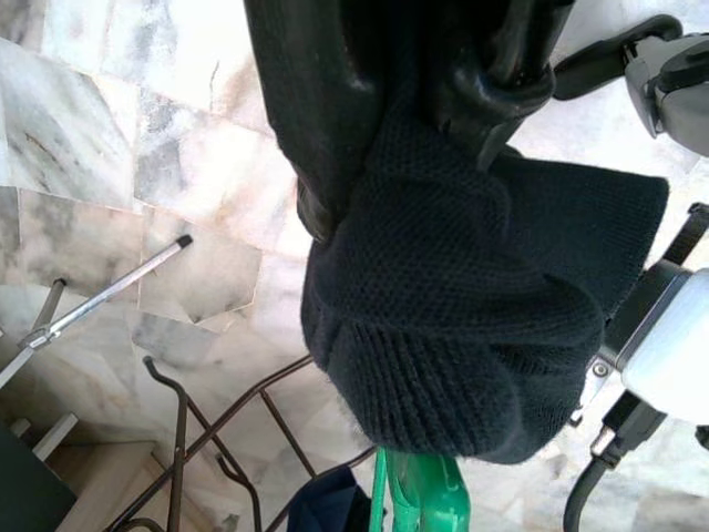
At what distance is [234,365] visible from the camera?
1.197 meters

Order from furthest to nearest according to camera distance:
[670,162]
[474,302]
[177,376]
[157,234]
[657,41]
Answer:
1. [177,376]
2. [157,234]
3. [670,162]
4. [657,41]
5. [474,302]

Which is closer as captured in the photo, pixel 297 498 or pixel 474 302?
pixel 474 302

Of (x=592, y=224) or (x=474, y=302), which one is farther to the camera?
(x=592, y=224)

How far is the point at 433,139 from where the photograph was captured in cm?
5.9

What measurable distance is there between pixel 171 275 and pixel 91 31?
1.719 ft

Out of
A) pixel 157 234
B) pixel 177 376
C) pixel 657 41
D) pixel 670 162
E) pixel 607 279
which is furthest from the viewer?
pixel 177 376

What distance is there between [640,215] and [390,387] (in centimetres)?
10.5

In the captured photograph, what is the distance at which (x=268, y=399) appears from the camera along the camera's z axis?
3.476ft

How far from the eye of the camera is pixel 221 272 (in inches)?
41.15

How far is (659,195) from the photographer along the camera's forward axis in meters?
0.128

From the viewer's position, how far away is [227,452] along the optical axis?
1.240m

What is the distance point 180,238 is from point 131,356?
46.8cm

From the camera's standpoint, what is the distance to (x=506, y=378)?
0.064 meters

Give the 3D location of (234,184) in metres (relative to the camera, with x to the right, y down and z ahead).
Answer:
(-0.250, -0.189, 0.926)

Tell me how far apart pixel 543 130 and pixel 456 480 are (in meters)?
0.825

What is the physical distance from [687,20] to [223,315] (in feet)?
3.473

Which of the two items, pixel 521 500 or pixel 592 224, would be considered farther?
pixel 521 500

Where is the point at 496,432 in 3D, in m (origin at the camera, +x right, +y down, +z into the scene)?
(0.021, 0.023, 0.064)

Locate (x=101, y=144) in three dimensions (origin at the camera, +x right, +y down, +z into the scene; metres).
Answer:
(-0.533, -0.276, 0.928)

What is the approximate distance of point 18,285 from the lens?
1.183 metres

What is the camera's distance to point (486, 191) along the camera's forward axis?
0.061 m
